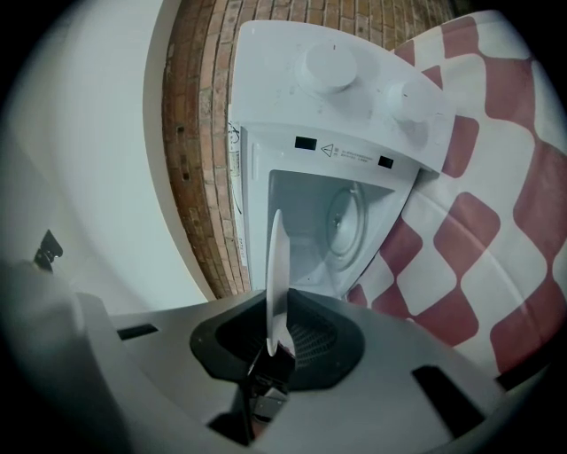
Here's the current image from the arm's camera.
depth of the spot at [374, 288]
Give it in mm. Roughly 228 millimetres.
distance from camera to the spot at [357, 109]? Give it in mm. Roughly 80 millimetres from the viewpoint.
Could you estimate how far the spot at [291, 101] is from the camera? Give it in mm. The camera is 80 millimetres from the spot at [291, 101].
